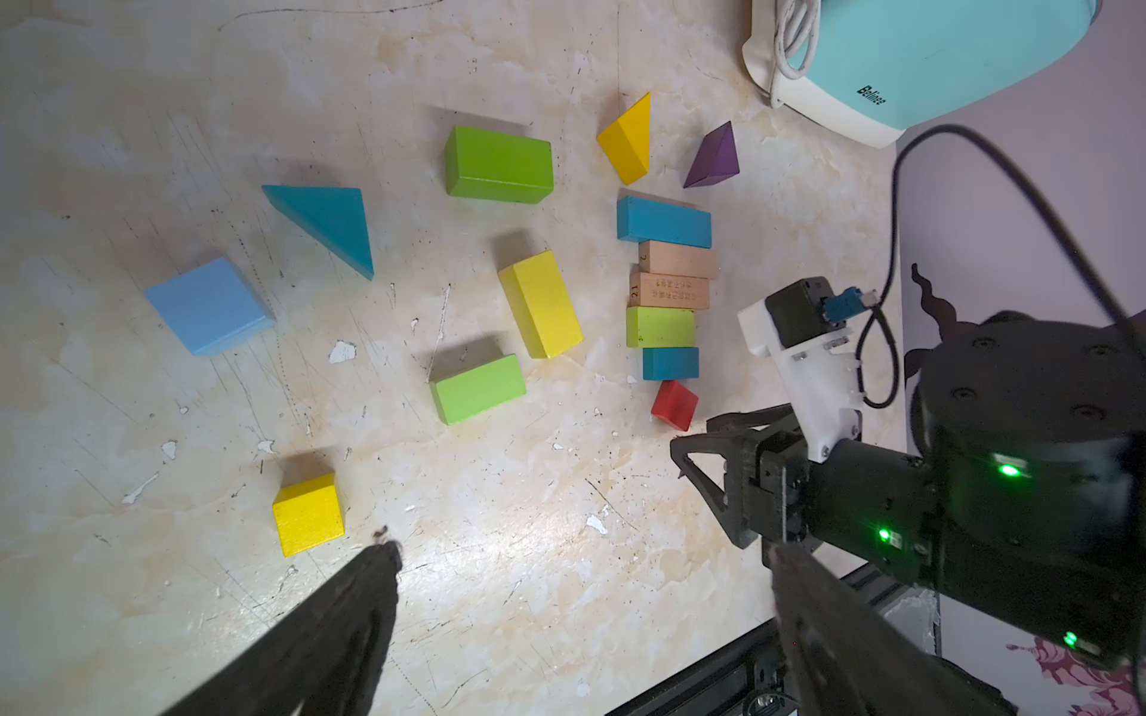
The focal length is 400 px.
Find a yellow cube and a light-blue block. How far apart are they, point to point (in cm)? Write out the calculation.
Yellow cube: pixel (308, 511), depth ≈ 19.1 cm
Light-blue block: pixel (209, 304), depth ≈ 17.0 cm
Offset in the image plane ≈ 9.5 cm
Depth offset = 19.1 - 17.0 = 2.1 cm
Distance = sqrt(offset in the image plane^2 + depth offset^2) = sqrt(9.5^2 + 2.1^2) = 9.7 cm
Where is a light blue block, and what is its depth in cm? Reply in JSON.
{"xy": [646, 219], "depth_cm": 31.0}
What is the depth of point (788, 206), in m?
0.43
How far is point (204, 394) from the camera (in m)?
0.19
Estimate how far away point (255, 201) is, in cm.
20.3
